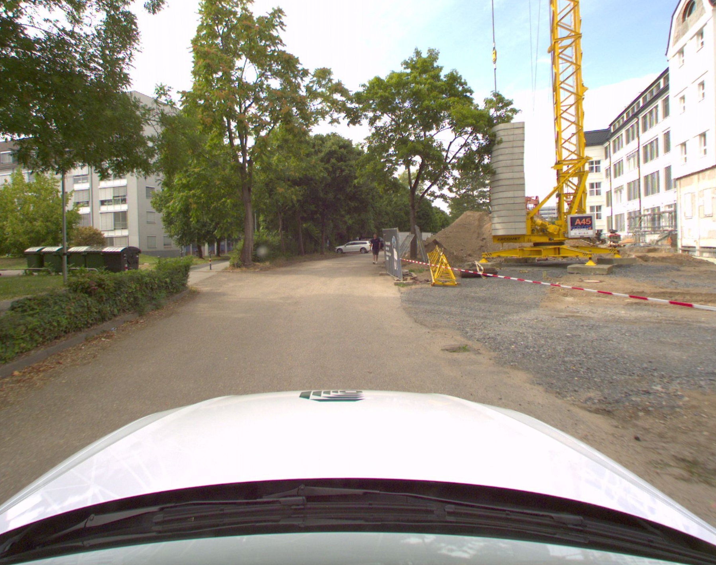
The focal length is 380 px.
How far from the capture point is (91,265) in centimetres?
1614

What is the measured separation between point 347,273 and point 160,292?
9743mm

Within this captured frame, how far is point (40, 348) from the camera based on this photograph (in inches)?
189

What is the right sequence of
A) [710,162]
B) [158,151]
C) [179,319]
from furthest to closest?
[710,162], [158,151], [179,319]

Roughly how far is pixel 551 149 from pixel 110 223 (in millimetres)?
47658

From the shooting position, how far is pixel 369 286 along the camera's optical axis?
1317 cm

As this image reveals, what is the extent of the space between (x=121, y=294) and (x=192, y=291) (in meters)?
4.45

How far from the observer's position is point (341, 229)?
50.5 meters

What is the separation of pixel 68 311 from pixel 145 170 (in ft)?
17.1

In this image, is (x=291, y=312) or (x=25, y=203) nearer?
(x=291, y=312)

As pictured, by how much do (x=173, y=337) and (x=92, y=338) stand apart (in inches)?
47.2

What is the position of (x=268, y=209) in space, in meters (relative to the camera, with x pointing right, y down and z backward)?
(-5.16, -4.11, -21.32)

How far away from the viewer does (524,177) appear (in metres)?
17.4

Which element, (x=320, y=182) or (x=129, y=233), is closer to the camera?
(x=320, y=182)

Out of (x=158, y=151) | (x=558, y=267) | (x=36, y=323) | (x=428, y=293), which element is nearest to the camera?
(x=36, y=323)

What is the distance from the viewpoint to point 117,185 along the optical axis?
144 feet

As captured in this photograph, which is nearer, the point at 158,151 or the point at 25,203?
the point at 158,151

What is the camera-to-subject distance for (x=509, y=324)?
24.8ft

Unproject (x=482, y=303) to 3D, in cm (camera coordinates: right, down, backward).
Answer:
(296, 45, -967)

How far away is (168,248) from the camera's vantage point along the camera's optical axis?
48623 millimetres

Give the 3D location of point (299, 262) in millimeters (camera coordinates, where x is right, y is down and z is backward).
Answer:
(-3971, -1337, -25386)

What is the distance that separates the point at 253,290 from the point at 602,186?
79451 millimetres

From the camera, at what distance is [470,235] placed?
31.7 m
